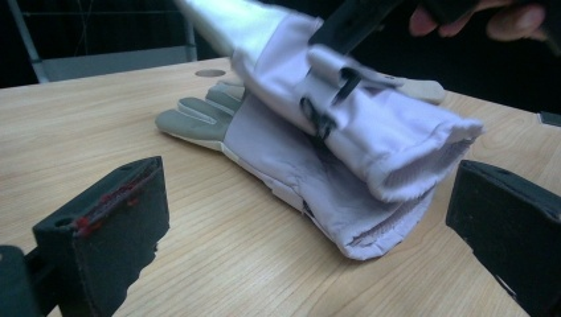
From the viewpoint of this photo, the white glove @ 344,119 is 152 mm away.
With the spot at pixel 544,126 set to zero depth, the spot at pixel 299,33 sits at -143 mm.
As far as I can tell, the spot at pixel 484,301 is 143 mm from the camera.
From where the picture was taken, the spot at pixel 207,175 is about 228 mm away.
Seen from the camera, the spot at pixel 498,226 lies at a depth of 73 mm.
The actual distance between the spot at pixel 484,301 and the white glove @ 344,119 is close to 116 mm.
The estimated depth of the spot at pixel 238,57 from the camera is 188 mm.
